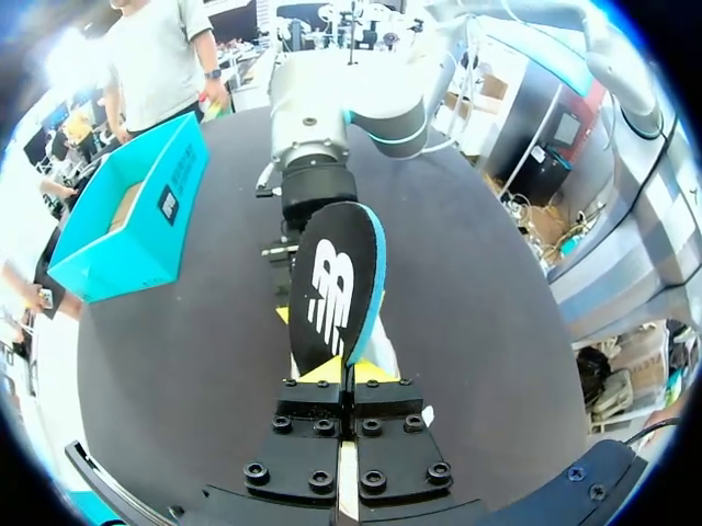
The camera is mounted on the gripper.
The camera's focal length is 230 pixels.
Operator: How far is the point at (242,302) from where the picture was taken? No need to be exact.
Robot: 0.29 metres
Operator: How far is the point at (397,83) located from the point at (242,302)? No need to be exact.
Robot: 0.35 metres
Operator: What's the camera depth reading for the point at (389,139)? No need to be exact.
Robot: 0.29 metres
